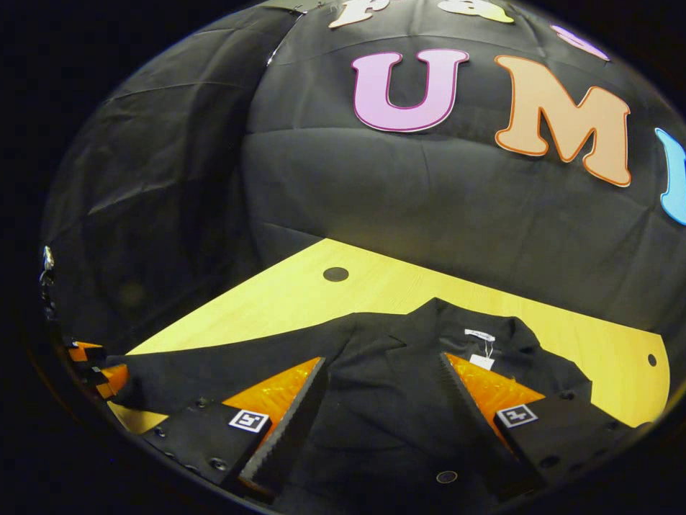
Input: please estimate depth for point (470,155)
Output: Somewhere near 419 millimetres.
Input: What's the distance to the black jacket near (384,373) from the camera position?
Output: Roughly 248 millimetres.
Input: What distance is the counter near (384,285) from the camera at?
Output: Estimated at 471 millimetres.
